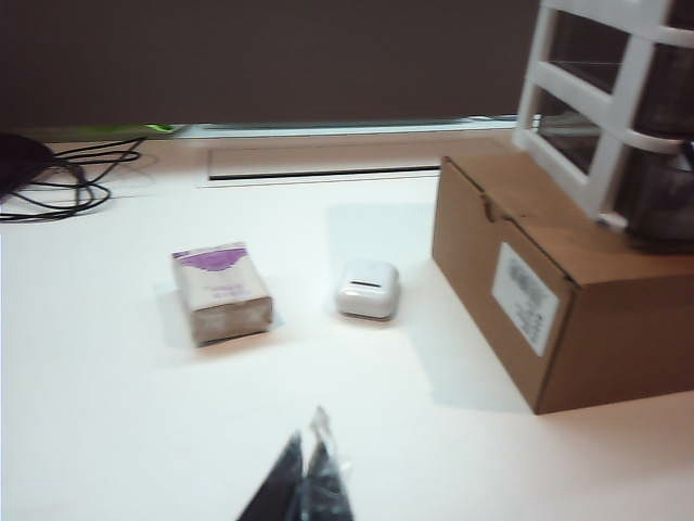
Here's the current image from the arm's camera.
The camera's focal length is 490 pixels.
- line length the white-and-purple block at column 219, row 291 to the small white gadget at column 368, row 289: 9.8 cm
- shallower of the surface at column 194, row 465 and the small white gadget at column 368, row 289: The surface at column 194, row 465
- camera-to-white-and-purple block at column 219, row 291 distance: 31.9 cm
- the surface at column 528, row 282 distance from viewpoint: 27.0 cm
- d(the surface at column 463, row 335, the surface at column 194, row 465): 18.3 cm
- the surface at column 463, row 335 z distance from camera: 33.3 cm
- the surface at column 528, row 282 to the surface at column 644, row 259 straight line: 5.8 cm
